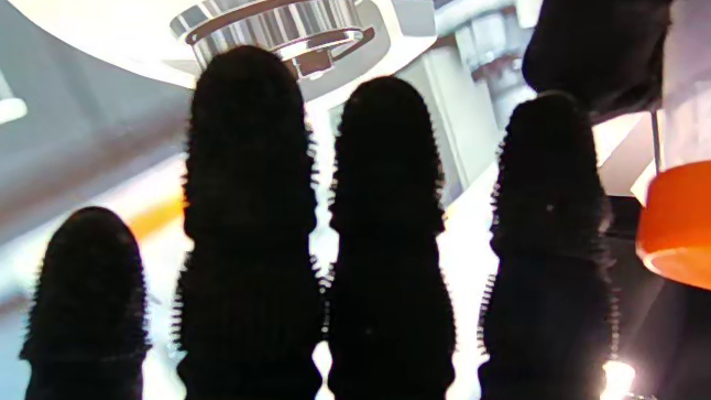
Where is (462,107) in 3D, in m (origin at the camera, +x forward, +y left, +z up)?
(1.119, -0.199, 0.169)

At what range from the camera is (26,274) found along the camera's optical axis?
21.13 inches

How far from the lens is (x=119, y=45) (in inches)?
23.80

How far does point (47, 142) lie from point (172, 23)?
183 millimetres

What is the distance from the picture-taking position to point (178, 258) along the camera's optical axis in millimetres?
638

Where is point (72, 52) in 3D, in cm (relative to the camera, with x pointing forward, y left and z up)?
(57.2, 26.4, 13.7)

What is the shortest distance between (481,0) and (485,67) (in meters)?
0.125

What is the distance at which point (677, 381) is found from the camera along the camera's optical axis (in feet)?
10.625

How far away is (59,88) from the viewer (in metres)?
0.563

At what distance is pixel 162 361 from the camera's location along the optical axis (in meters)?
0.622

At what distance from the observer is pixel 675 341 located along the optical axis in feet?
11.080

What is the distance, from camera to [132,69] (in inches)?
24.10

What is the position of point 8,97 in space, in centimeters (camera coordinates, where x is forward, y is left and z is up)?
(53.4, 30.3, 8.9)

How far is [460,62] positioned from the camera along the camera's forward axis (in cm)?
111.8
